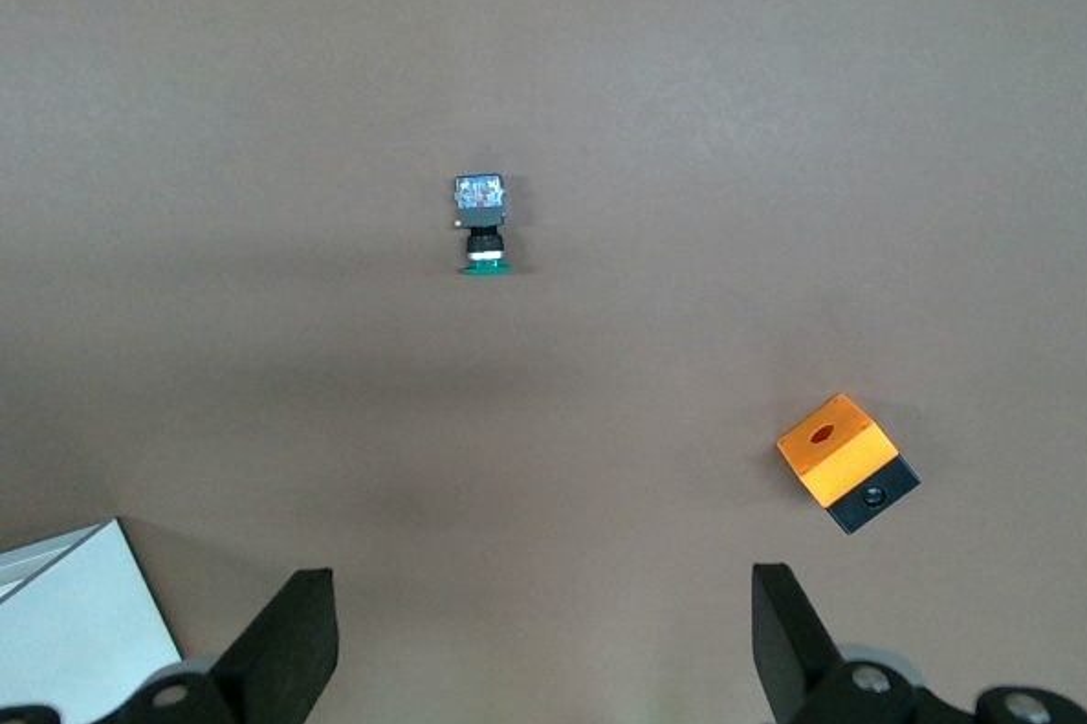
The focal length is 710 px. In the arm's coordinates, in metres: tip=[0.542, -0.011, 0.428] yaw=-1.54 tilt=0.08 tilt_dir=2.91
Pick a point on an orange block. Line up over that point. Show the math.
Orange block: pixel (836, 446)
Going straight down, the gripper lands at: (583, 289)
Gap right in the picture ≈ 0.196 m
Gap up in the picture ≈ -0.116 m
Picture right, in the arm's axes = (cos(yaw), sin(yaw)) = (cos(-1.54), sin(-1.54)) = (0.031, -1.000)
Picture up, in the arm's axes = (-sin(yaw), cos(yaw)) = (1.000, 0.031)
Move = gap right · picture right + gap up · picture up = 0.196 · (0.031, -1.000) + (-0.116) · (1.000, 0.031) = (-0.110, -0.200) m
New position = tip + move = (0.542, -0.011) + (-0.110, -0.200) = (0.432, -0.211) m
Distance to move = √((-0.110)² + (-0.200)²) = 0.228 m
Already lined up (within 0.02 m)? 0.228 ≥ 0.02, so no
